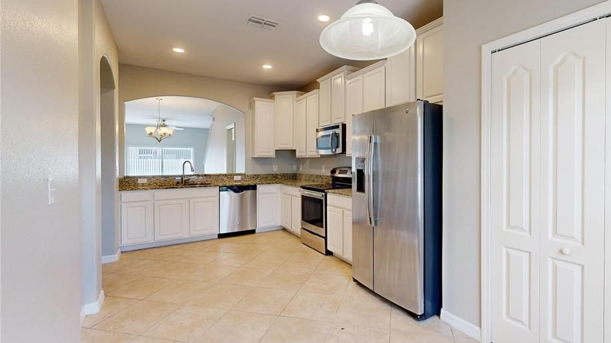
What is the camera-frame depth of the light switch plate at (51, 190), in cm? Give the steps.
Opposite edges: (51, 178), (51, 205)
True size parallel to the image plane ~ 12.3 cm
Size in the image = 205 - 178 = 27 px
Focal length ~ 290 px
Distance = focal length * true size / size in the image = 290 * 12.3 / 27 = 132.1 cm
